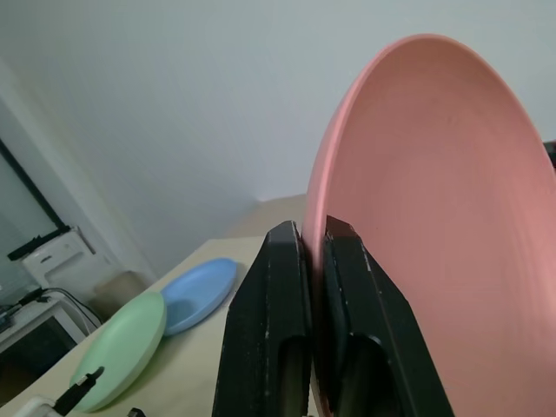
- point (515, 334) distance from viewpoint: 6.3 inches.
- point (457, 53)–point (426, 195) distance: 2.4 inches.
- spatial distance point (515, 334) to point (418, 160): 3.8 inches.
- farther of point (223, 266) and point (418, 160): Point (223, 266).
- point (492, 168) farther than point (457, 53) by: 1.4 inches.
